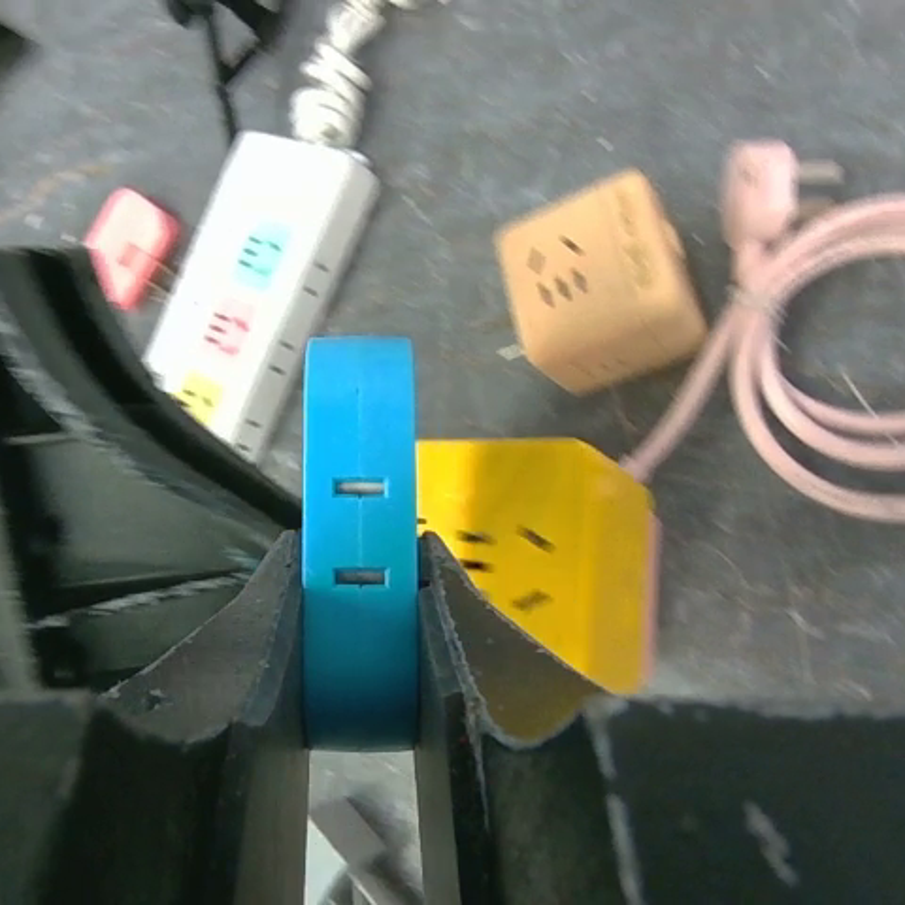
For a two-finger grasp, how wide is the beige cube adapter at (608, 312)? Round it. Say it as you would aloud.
Two inches.

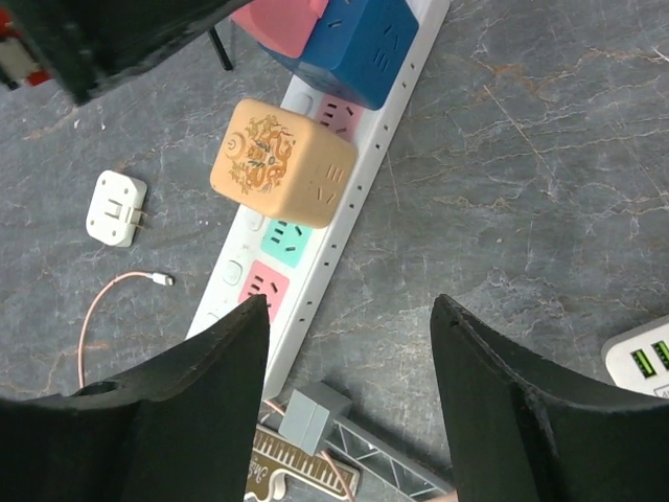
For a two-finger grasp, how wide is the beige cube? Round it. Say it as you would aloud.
Three inches.

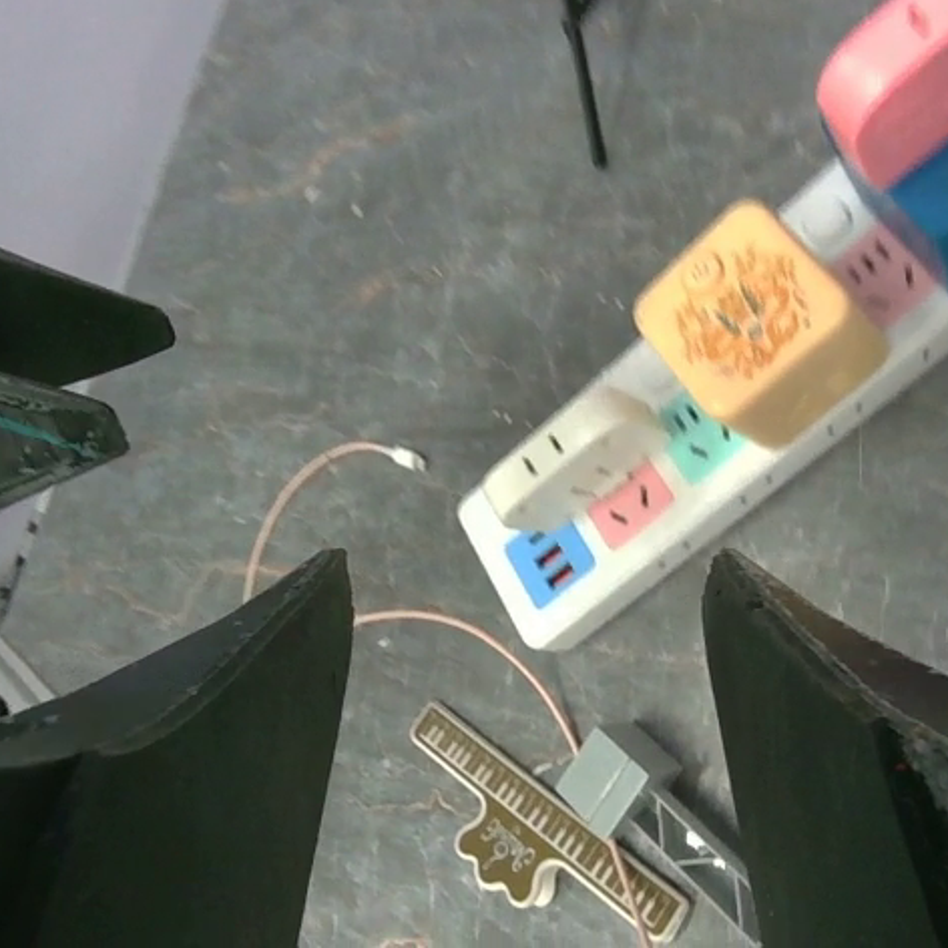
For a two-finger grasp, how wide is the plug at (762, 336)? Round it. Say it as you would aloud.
Three inches.

